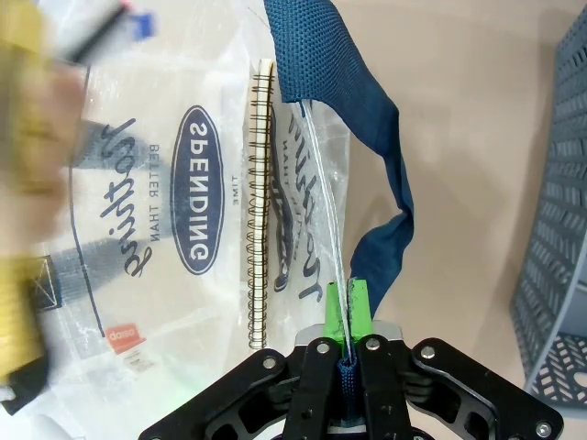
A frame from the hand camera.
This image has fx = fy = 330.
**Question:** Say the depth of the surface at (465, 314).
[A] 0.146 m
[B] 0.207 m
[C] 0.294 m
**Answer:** C

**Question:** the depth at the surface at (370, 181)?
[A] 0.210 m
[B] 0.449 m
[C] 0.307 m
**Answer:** C

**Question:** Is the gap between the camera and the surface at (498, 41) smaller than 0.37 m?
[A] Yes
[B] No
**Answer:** A

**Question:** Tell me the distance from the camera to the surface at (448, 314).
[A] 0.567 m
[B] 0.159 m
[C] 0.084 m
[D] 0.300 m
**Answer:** D

